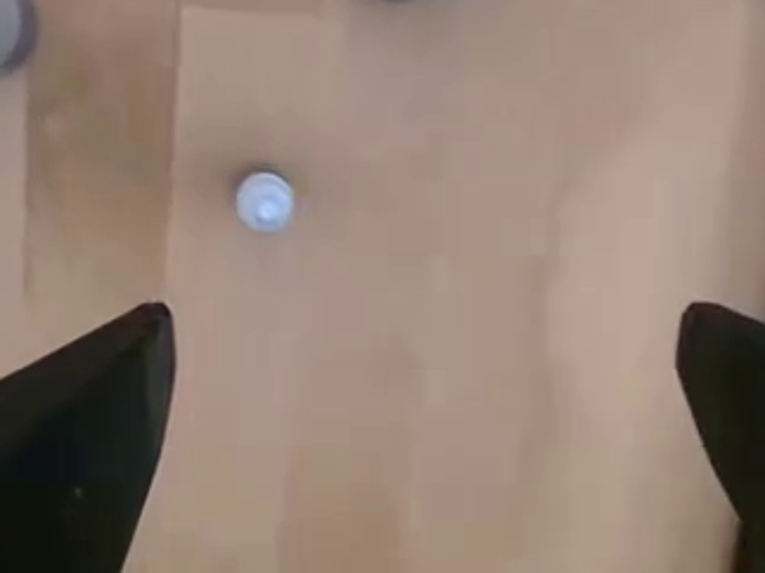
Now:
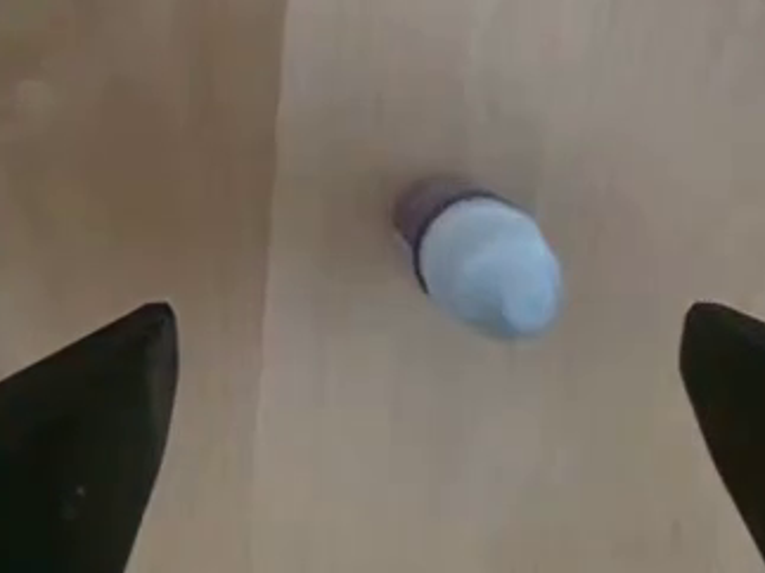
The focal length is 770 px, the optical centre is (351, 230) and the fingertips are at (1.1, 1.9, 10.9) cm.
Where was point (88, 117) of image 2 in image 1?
[79, 139]
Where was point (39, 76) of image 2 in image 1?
[54, 119]
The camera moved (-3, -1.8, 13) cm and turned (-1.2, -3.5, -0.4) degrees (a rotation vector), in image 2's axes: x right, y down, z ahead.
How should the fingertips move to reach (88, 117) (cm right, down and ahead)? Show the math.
Match in image 1: (79, 139)
Lens distortion: small
With the camera's turn undone = (79, 139) rotated by (1.2, 3.5, 0.4) degrees = (131, 123)
Disparity in x = 131 − 88 = 43 px
Pixels from centre = 131 − 351 = -220 px
Depth = (focal length × move right − pixels from centre × move ahead) / disparity = (770 × (-3) − (-220) × 13) / 43 = (-2310 − (-2860)) / 43 = 550 / 43 = 12.8 cm
Right of the camera = (x − centre x) × depth / focal length = (88 − 351) × 12.8 / 770 = -4.4 cm
Down from the camera = (y − centre y) × depth / focal length = (117 − 230) × 12.8 / 770 = -1.9 cm
From the fingertips = (right, down, depth) − fingertips = (-4.4, -1.9, 12.8) − (1.1, 1.9, 10.9) = (-5.5, -3.8, 1.9) cm
Between the fingers? no
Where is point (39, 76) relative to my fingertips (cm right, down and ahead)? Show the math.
Match in image 1: (54, 119)
Lens distortion: small
With the camera's turn undone = (54, 119) rotated by (1.2, 3.5, 0.4) degrees = (107, 103)
Disparity in x = 107 − 39 = 68 px
Pixels from centre = 107 − 351 = -244 px
Depth = (focal length × move right − pixels from centre × move ahead) / disparity = (770 × (-3) − (-244) × 13) / 68 = (-2310 − (-3172)) / 68 = 862 / 68 = 12.7 cm
Right of the camera = (x − centre x) × depth / focal length = (39 − 351) × 12.7 / 770 = -5.1 cm
Down from the camera = (y − centre y) × depth / focal length = (76 − 230) × 12.7 / 770 = -2.5 cm
From the fingertips = (right, down, depth) − fingertips = (-5.1, -2.5, 12.7) − (1.1, 1.9, 10.9) = (-6.2, -4.4, 1.8) cm
Between the fingers? no
